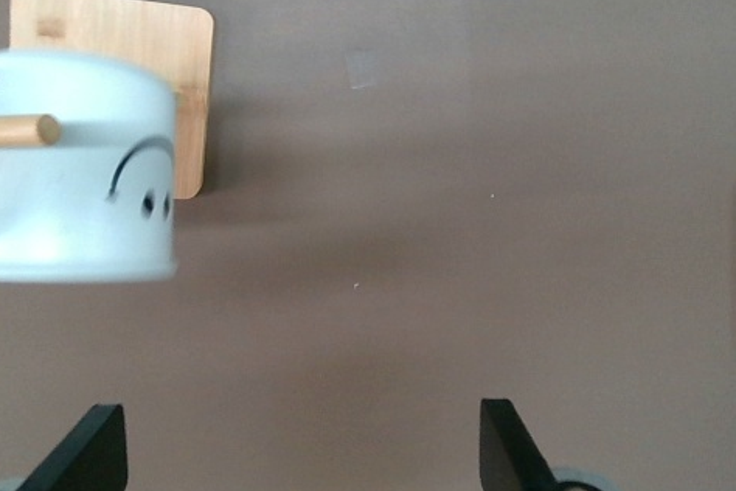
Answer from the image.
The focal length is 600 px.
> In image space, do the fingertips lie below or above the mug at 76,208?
In the image, the fingertips are below the mug at 76,208.
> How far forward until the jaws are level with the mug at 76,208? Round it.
5 cm along the approach axis.
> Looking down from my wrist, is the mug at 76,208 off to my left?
yes
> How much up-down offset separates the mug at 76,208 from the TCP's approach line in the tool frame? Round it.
Just 5 cm up.
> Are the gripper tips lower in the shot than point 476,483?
No.
